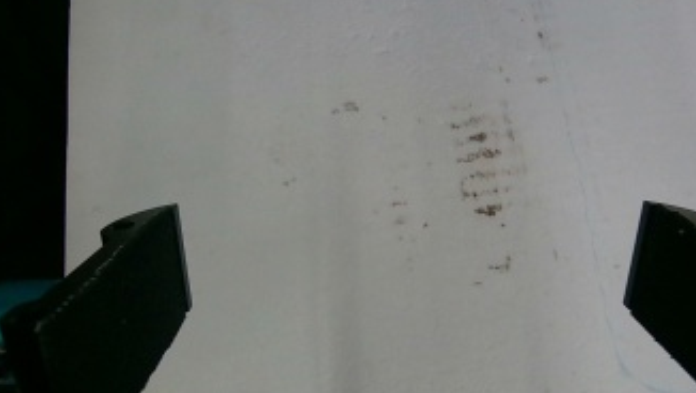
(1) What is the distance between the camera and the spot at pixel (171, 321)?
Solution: 0.094m
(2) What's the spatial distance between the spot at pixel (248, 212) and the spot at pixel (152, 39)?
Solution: 0.121m
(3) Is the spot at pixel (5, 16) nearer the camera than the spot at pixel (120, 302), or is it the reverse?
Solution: The spot at pixel (120, 302)
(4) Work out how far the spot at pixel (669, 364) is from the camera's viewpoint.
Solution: 0.267m
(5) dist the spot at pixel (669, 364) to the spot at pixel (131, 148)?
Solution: 0.335m
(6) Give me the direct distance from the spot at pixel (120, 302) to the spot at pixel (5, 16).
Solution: 0.364m
